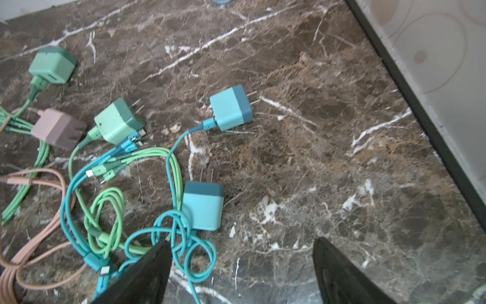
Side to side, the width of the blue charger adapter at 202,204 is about 4.3 centimeters.
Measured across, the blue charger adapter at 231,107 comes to 4.4 centimeters.
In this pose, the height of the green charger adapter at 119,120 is 2.7 centimeters.
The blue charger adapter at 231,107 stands 2.7 centimeters high.
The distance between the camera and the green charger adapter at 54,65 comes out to 25.1 centimeters.
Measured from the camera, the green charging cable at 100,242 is 18.9 centimeters away.
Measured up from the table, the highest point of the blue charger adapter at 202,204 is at 2.5 centimeters.
